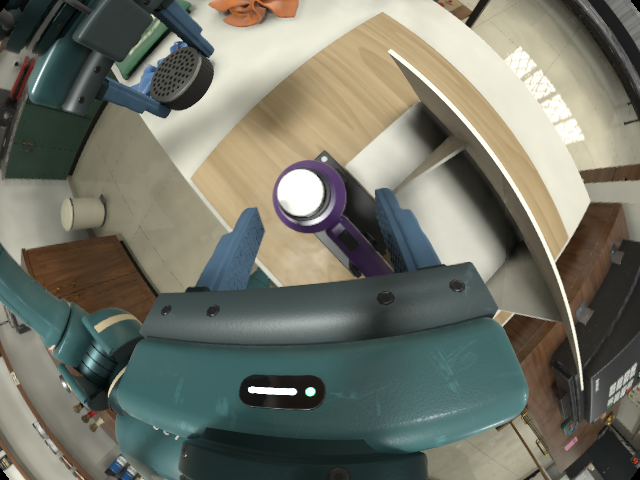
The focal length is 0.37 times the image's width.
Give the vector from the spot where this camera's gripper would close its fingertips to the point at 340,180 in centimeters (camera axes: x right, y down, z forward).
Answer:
(2.3, -4.1, 7.9)

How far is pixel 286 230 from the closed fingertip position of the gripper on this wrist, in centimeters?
25.3

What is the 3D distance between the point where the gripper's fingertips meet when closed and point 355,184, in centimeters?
24.0

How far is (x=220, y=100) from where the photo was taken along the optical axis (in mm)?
394

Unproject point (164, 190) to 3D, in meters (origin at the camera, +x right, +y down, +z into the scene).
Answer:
(-1.009, -0.321, 1.284)

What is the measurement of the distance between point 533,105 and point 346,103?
0.450 m

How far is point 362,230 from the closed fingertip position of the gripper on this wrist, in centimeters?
24.0

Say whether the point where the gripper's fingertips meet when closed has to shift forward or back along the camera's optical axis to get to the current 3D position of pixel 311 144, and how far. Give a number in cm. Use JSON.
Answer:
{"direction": "forward", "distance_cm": 22.5}

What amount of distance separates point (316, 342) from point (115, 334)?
1.081 feet

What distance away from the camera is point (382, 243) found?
379 mm

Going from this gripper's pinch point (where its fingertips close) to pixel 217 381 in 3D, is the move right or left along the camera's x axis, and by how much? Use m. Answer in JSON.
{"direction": "left", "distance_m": 0.022}

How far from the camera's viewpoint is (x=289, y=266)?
40.6cm

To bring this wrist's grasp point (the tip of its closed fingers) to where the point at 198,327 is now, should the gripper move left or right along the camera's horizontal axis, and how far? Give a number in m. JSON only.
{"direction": "left", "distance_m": 0.034}

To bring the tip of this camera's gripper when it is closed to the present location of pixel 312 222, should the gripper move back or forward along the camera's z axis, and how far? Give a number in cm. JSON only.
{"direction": "forward", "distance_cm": 7.6}

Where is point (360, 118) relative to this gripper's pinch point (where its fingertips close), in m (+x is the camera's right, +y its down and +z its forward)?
(0.071, -0.188, 0.211)

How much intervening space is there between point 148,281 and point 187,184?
0.779 m

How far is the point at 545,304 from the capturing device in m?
0.211

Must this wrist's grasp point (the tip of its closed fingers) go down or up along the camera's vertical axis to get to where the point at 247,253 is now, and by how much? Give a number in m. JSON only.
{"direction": "down", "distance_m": 0.026}

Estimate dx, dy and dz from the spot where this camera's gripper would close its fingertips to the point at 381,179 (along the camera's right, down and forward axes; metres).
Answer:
(0.102, -0.080, 0.218)

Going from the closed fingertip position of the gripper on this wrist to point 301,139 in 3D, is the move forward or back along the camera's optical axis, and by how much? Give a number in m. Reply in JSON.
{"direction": "forward", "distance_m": 0.226}
